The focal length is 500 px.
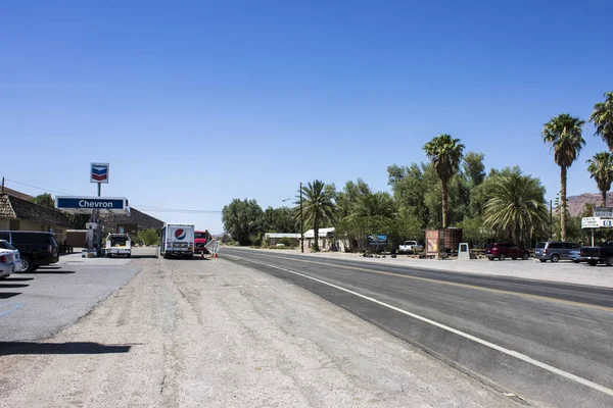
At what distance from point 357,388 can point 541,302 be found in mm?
10356

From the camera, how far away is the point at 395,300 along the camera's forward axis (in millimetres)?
14500

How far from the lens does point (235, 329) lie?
31.1 ft

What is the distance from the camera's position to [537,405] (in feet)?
17.9

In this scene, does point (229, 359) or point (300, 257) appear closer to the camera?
point (229, 359)

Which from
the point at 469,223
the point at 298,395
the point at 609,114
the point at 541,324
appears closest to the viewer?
the point at 298,395

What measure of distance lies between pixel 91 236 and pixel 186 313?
117 ft

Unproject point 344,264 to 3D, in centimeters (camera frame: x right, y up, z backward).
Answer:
(277, -440, -3612)

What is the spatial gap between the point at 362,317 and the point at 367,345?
3.05 m

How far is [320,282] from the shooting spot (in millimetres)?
20703

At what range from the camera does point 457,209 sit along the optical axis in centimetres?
7950

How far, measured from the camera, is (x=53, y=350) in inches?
295

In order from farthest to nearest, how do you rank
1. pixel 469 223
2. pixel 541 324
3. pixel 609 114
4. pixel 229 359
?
pixel 469 223
pixel 609 114
pixel 541 324
pixel 229 359

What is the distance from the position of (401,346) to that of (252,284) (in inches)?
429

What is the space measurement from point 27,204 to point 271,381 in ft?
135

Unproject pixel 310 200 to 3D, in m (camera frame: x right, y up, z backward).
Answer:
(0.55, 0.55, -77.06)

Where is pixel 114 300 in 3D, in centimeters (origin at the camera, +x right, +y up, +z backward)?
(-518, -261, -1352)

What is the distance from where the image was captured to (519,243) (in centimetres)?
5800

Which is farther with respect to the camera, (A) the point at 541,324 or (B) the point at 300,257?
(B) the point at 300,257

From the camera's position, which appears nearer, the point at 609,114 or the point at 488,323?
the point at 488,323

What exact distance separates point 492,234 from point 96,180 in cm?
4841

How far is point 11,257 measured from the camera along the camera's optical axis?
16672 millimetres

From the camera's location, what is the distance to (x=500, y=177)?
6053 cm
